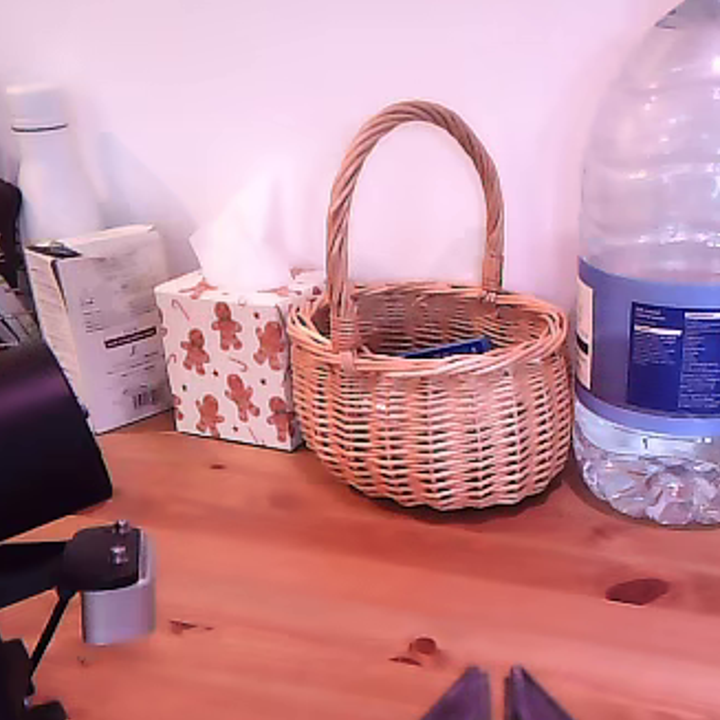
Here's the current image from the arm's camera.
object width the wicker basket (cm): 18.2
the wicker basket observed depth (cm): 64.4
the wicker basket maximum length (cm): 27.4
